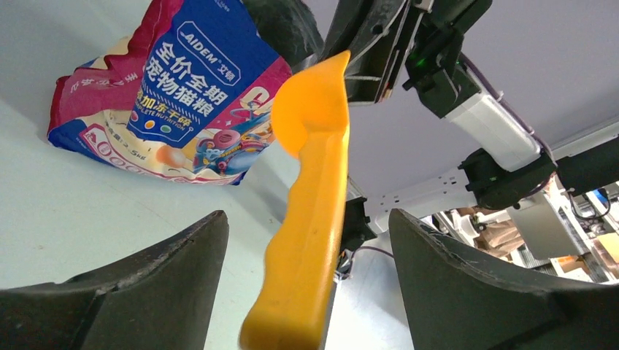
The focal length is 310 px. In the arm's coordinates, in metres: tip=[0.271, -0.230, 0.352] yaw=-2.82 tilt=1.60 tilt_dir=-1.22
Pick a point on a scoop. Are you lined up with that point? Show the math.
Scoop: pixel (285, 320)
Spot straight below the gripper: (306, 213)
Offset right in the picture ≈ -0.026 m
Offset up in the picture ≈ -0.059 m
Picture right, in the arm's axes = (cos(yaw), sin(yaw)) = (cos(-2.82), sin(-2.82)) = (-0.949, -0.316)
Picture up, in the arm's axes = (-sin(yaw), cos(yaw)) = (0.316, -0.949)
Move = offset right · picture right + offset up · picture up = -0.026 · (-0.949, -0.316) + (-0.059) · (0.316, -0.949) = (0.006, 0.064) m
Goal = tip + move = (0.271, -0.230) + (0.006, 0.064) = (0.277, -0.166) m
Length of the move = √(0.006² + 0.064²) = 0.064 m
Lined up (within 0.02 m)? 0.064 ≥ 0.02, so no
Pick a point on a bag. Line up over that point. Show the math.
Bag: pixel (162, 106)
Spot straight below the gripper: (306, 213)
Offset right in the picture ≈ -0.059 m
Offset up in the picture ≈ 0.198 m
Picture right, in the arm's axes = (cos(yaw), sin(yaw)) = (cos(-2.82), sin(-2.82)) = (-0.949, -0.316)
Picture up, in the arm's axes = (-sin(yaw), cos(yaw)) = (0.316, -0.949)
Move = offset right · picture right + offset up · picture up = -0.059 · (-0.949, -0.316) + 0.198 · (0.316, -0.949) = (0.119, -0.169) m
Goal = tip + move = (0.271, -0.230) + (0.119, -0.169) = (0.390, -0.399) m
Length of the move = √(0.119² + (-0.169)²) = 0.207 m
Lined up before moving (within 0.02 m)? 0.207 ≥ 0.02, so no
